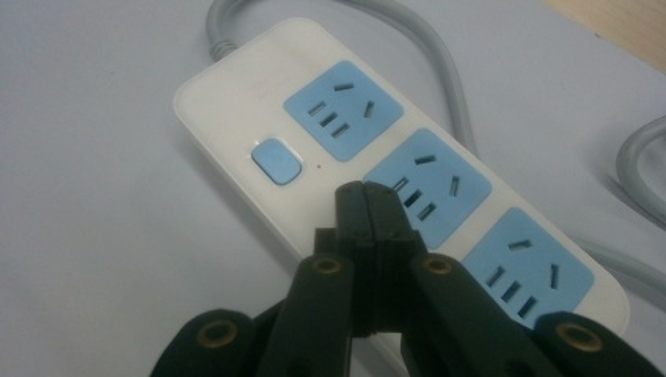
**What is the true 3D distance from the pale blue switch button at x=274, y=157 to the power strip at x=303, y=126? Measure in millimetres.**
16

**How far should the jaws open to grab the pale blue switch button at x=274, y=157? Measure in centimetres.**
1.2

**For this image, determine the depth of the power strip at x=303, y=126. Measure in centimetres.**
12.6

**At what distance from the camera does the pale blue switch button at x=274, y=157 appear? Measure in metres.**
0.121

